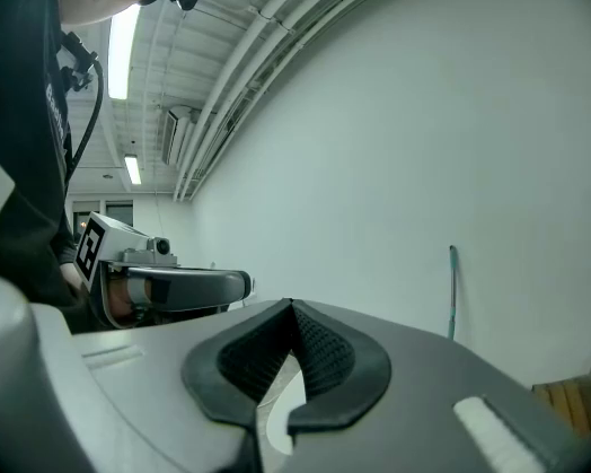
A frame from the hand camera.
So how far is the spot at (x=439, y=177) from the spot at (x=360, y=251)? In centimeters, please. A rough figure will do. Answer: roughly 53 centimetres
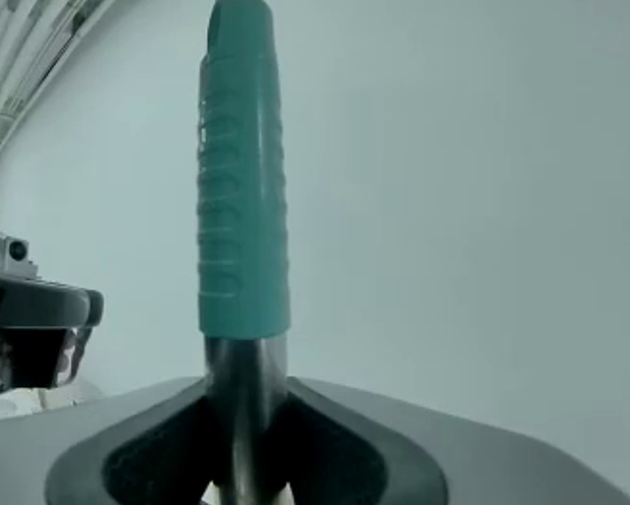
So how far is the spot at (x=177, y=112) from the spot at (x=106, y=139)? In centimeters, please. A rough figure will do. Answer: roughly 54 centimetres
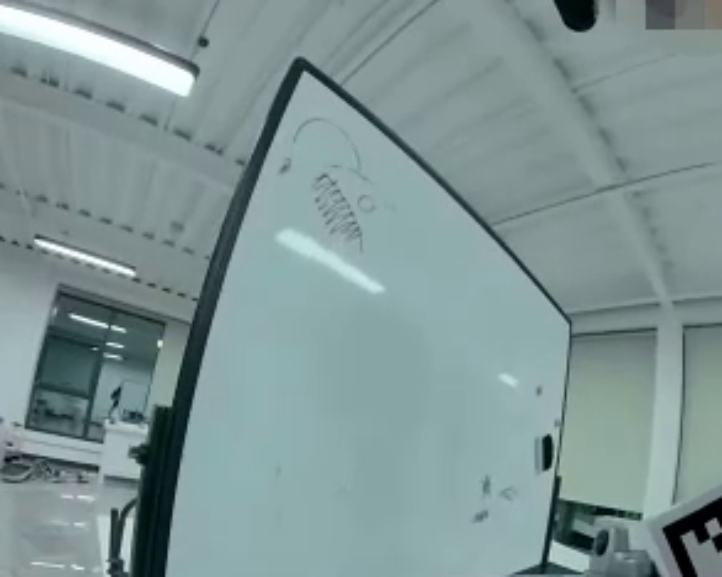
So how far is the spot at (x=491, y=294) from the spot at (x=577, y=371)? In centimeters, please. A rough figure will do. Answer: roughly 278 centimetres
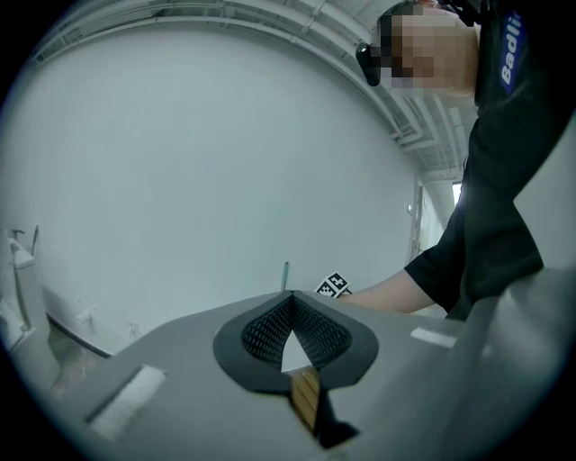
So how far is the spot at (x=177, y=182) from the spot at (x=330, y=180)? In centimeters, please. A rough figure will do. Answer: roughly 82 centimetres
